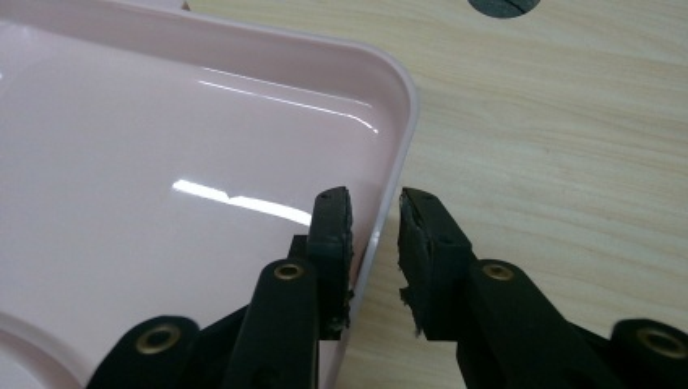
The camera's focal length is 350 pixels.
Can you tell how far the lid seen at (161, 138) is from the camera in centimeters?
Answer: 18.4 centimeters
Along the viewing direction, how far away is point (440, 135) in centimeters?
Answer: 20.9 centimeters
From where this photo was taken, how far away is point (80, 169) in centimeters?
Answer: 18.6 centimeters
